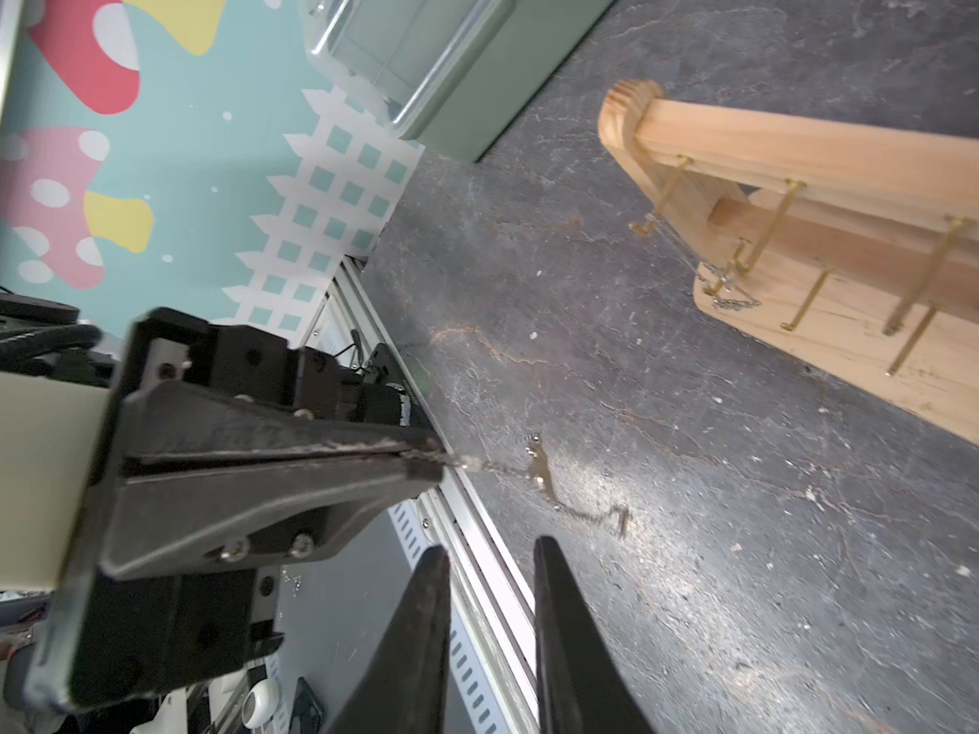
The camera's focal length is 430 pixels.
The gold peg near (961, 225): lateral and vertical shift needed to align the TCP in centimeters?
12.4 cm right and 6.2 cm up.
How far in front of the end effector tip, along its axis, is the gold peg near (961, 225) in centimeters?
About 5.1 cm.
